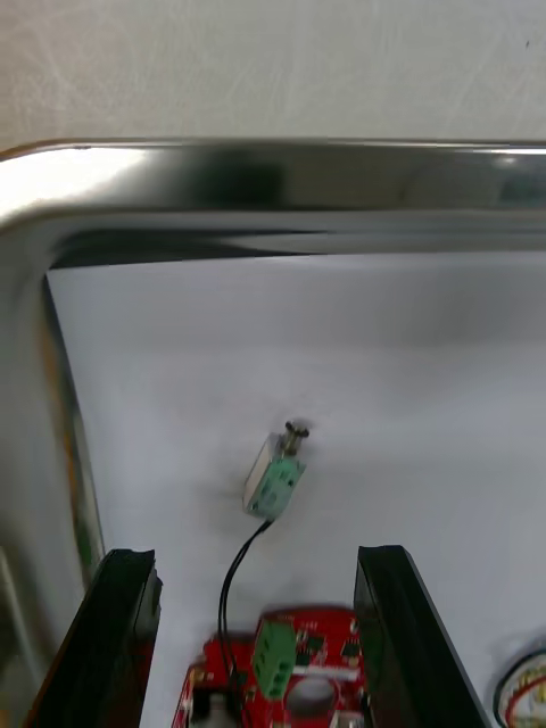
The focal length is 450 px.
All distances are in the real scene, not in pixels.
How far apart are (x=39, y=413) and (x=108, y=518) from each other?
0.134ft

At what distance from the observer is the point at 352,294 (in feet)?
0.38

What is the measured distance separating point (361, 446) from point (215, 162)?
0.293 feet

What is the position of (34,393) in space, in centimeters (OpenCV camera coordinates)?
(-5.5, 1.0, 10.8)

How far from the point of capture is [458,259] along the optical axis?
114 mm

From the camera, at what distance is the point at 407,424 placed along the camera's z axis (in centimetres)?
13.0

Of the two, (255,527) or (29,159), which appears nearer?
(29,159)

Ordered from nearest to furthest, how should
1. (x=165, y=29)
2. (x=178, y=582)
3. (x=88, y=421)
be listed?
(x=165, y=29) → (x=88, y=421) → (x=178, y=582)

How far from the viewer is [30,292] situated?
0.338 ft

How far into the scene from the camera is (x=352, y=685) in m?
0.16

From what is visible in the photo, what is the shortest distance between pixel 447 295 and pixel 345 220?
4.9 centimetres

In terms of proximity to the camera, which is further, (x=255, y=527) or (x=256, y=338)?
(x=255, y=527)

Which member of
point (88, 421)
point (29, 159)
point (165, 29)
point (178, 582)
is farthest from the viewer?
point (178, 582)

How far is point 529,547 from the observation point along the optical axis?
150mm

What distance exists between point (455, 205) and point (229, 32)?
6.2 cm

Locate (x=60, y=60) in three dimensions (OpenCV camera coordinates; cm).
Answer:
(-4.3, -6.3, 9.5)

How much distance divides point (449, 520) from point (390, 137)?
0.380ft

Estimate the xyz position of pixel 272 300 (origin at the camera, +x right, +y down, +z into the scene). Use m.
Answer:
(0.003, -0.013, 0.113)

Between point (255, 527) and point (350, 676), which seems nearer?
point (255, 527)

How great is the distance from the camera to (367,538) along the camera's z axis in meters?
0.14

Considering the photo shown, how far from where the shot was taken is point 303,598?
14.9 centimetres

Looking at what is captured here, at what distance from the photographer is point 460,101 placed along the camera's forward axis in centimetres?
10.4

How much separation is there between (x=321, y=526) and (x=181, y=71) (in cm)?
12.9
